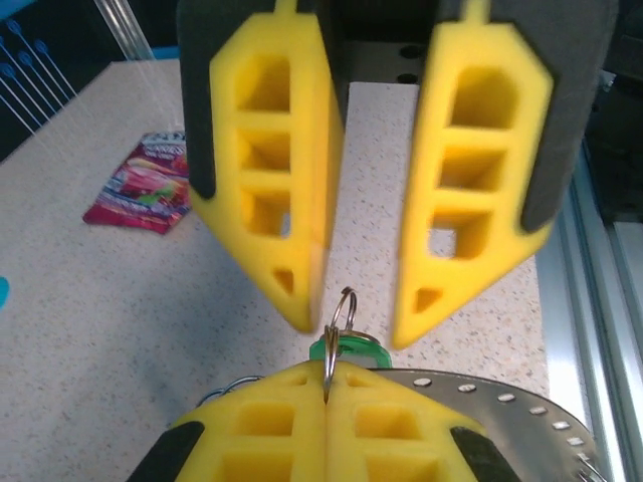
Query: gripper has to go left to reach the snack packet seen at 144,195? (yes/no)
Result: Yes
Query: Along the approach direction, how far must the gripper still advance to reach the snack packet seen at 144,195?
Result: Around 32.6 cm
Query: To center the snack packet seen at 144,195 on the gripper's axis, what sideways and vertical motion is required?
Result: 19.9 cm left / 7.5 cm down
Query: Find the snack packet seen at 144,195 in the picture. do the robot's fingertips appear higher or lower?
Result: Lower
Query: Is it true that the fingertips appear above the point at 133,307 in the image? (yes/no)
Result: No
